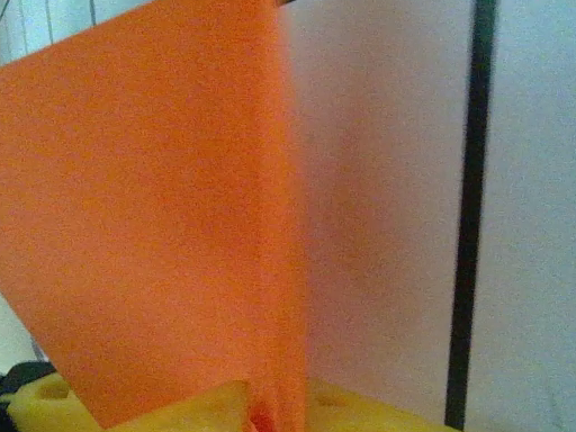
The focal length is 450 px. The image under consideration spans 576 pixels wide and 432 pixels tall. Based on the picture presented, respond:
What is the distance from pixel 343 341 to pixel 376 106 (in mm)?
52

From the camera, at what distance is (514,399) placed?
7.2cm

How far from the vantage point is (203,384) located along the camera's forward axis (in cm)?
10.6

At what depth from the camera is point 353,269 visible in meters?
0.097

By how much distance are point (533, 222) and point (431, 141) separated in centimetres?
2.1

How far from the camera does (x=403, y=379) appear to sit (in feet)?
0.294

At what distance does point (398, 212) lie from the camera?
86 millimetres

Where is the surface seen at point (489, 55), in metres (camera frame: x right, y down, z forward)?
(0.030, -0.024, 0.070)

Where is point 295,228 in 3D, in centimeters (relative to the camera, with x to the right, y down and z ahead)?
(0.2, 0.3, 11.1)

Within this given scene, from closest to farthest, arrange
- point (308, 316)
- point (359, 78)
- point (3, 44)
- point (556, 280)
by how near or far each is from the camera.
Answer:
point (556, 280), point (359, 78), point (308, 316), point (3, 44)

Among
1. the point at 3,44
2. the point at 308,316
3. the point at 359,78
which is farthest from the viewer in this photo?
the point at 3,44

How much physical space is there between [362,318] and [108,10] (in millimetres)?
181

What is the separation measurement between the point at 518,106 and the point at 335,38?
0.041 meters

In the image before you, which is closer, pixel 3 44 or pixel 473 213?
pixel 473 213

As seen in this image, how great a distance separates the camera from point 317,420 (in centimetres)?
7.0

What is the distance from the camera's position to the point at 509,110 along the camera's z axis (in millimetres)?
68

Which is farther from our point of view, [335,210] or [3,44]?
[3,44]

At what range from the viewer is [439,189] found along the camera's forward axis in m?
0.079

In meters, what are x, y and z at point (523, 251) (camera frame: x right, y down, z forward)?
(0.035, 0.005, 0.069)

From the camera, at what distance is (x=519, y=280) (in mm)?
70

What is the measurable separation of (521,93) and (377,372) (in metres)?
0.060

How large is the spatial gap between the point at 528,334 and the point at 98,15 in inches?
8.71
